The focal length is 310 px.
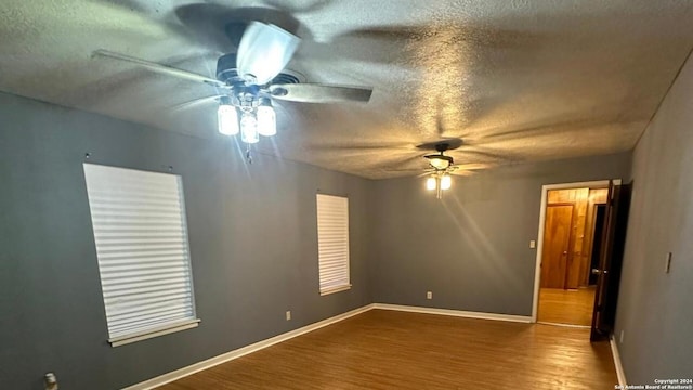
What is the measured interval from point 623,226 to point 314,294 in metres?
4.03

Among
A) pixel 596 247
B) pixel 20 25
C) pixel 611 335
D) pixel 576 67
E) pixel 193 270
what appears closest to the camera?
pixel 20 25

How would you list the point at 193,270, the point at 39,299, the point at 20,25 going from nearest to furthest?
the point at 20,25, the point at 39,299, the point at 193,270

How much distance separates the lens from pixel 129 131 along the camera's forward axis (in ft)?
8.64

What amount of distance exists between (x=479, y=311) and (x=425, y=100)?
402 centimetres

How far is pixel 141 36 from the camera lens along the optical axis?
1391 mm

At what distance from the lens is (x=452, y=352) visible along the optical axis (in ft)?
11.7

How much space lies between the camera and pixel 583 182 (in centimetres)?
423

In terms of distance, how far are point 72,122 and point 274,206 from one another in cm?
210

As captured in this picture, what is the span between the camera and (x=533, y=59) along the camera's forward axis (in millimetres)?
1593

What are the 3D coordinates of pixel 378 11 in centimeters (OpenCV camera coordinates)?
(13, -73, 122)

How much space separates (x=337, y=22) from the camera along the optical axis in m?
1.29

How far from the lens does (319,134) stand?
3.01 metres

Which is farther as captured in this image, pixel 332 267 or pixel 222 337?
pixel 332 267

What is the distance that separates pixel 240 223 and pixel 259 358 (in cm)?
153

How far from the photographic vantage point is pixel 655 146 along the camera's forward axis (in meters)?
2.35

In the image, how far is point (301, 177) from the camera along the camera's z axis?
14.2ft

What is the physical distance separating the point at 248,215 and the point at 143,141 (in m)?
1.31

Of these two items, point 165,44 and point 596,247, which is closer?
point 165,44

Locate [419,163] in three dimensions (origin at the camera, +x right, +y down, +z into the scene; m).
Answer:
(1.04, -0.45, 4.34)

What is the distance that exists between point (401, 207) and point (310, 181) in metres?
1.91

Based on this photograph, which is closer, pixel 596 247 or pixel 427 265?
pixel 427 265

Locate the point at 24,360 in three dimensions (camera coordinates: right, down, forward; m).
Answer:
(-2.20, 1.13, 2.09)
